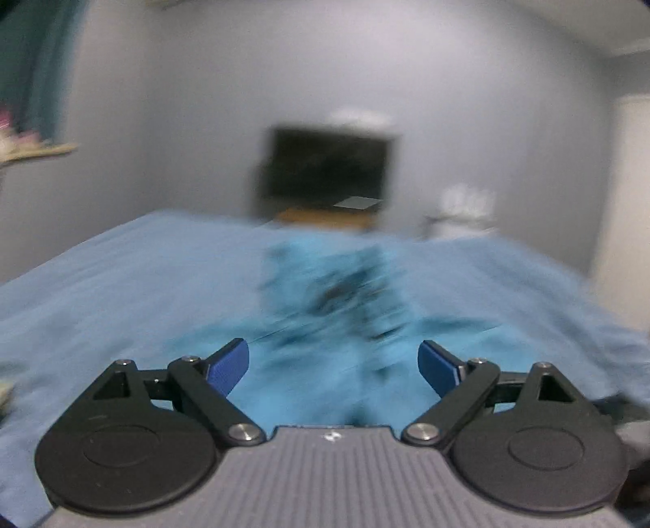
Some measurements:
Prompt: Give me the range from the camera to pixel [75, 197]. In metres, please. Answer in a sentence.
Response: Pixel [75, 197] has a depth from the camera of 1.3 m.

Prompt: Pixel [116, 167] and pixel [159, 169]: distance? In metres, please. Answer in a sentence.
Response: As the crow flies, pixel [116, 167] to pixel [159, 169] is 0.3 m.

Prompt: What is the distance between the camera and pixel [434, 82]? In metres, please. Answer in a sentence.
Response: Looking through the camera, pixel [434, 82] is about 1.6 m away.

Prompt: From where this photo was taken, how far away is pixel [217, 96]? In metres, please. Answer in a sentence.
Response: The camera sees pixel [217, 96] at a depth of 1.7 m.

